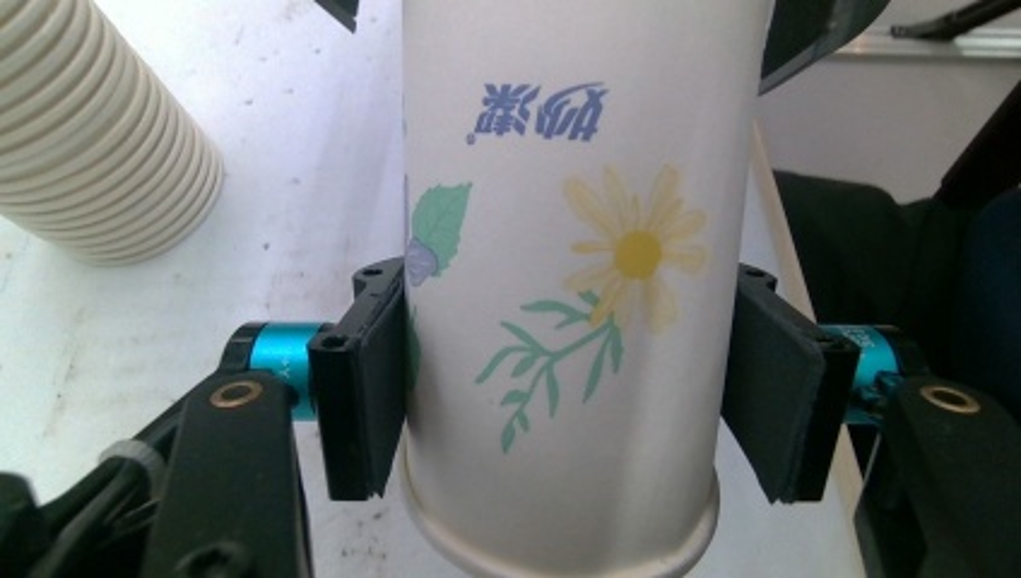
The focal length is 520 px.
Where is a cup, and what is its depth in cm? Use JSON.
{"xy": [579, 99], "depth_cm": 6.4}
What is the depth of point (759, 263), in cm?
19.5
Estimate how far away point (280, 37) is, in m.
0.267
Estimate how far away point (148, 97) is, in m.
0.184
